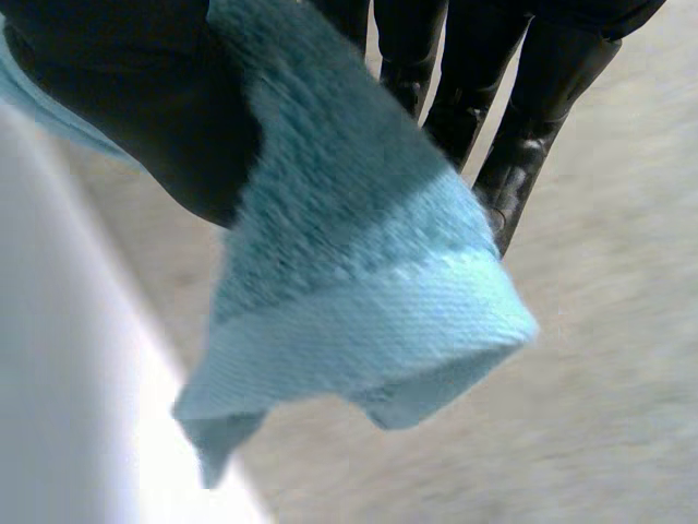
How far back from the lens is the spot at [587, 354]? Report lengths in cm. Estimated at 63.9 cm.
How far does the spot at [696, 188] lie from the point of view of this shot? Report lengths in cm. It's 60.1 cm away.
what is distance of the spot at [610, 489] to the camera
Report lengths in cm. I'd say 68.3 cm.
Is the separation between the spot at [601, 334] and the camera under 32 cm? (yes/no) No
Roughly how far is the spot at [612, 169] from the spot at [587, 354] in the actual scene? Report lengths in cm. Best guess: 27.1 cm.
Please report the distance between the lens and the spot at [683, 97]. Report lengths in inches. Its depth is about 22.5 in.
